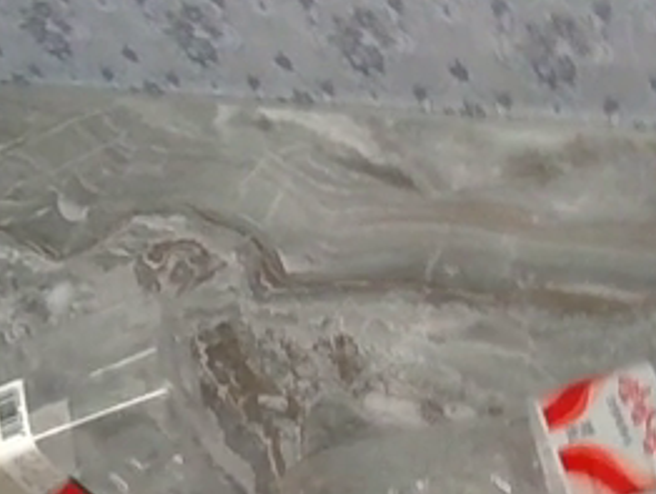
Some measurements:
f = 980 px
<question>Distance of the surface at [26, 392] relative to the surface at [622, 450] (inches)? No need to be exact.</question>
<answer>Roughly 11 in</answer>
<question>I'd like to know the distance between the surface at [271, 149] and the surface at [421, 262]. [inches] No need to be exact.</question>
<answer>Roughly 5 in</answer>
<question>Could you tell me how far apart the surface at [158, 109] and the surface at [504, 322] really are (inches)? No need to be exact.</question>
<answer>Roughly 12 in</answer>
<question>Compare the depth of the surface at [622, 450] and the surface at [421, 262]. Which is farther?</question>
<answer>The surface at [421, 262]</answer>
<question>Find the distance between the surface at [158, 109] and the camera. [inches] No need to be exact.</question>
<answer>Roughly 26 in</answer>
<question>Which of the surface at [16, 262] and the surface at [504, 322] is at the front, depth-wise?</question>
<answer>The surface at [504, 322]</answer>
